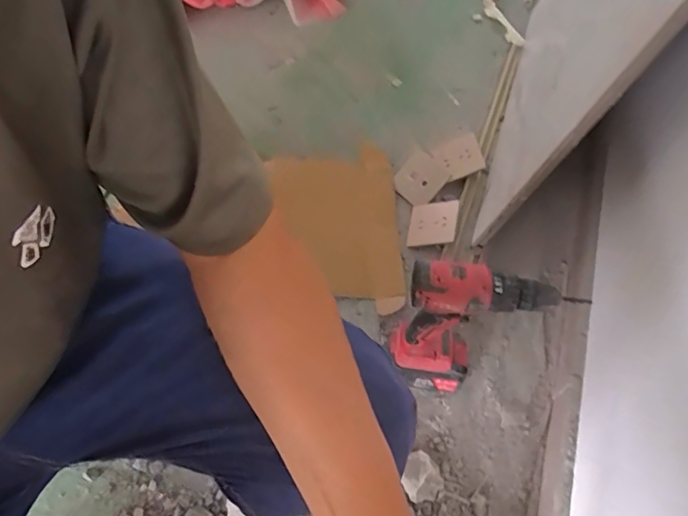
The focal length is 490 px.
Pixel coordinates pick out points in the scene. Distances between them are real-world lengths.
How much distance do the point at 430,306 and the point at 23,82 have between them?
444mm

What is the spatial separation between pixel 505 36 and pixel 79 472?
3.941 ft

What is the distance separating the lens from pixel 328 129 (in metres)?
1.030

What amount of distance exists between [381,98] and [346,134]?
0.138 meters

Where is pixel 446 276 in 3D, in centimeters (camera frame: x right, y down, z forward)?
(11.4, 2.0, 54.5)

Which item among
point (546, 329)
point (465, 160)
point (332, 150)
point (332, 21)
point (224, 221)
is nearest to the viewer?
point (224, 221)

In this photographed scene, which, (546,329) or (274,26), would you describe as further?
(274,26)

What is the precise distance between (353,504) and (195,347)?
170 millimetres

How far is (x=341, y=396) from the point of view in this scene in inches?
11.59

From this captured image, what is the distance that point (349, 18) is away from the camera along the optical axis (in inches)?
46.99

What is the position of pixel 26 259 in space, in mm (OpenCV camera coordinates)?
(-161, 1, 249)

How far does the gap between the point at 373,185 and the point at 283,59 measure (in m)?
0.433

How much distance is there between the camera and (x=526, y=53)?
1.183 m

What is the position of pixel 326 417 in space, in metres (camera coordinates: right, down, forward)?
(-0.011, 0.095, 0.293)

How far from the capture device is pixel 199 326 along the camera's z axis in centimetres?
37.4

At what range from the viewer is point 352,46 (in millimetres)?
1172

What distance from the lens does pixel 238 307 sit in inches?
12.33

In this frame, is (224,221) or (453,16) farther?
(453,16)

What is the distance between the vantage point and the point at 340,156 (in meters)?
0.986

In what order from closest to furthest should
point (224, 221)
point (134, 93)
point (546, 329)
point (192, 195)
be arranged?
point (134, 93) < point (192, 195) < point (224, 221) < point (546, 329)

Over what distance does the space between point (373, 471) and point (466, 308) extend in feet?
1.034

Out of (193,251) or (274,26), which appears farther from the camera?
(274,26)

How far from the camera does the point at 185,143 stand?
0.904ft
